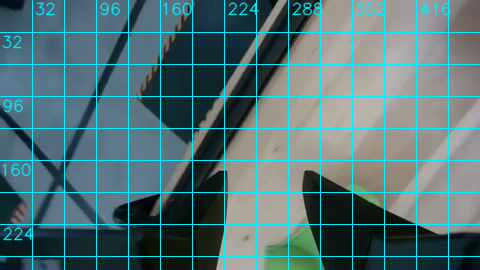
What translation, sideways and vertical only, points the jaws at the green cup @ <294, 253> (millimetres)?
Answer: 34 millimetres to the right and 109 millimetres down
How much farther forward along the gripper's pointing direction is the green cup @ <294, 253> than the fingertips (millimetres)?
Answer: 64 millimetres
